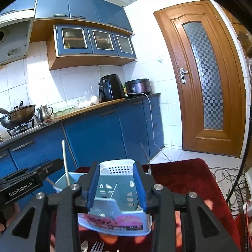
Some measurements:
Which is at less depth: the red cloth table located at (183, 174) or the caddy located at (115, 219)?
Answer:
The caddy
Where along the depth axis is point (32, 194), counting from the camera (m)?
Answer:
About 0.471 m
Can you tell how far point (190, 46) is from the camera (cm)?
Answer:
About 97.2 cm
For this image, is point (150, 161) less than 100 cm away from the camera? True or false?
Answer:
False
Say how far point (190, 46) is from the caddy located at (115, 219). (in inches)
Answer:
About 60.8 in
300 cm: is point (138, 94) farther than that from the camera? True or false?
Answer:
False
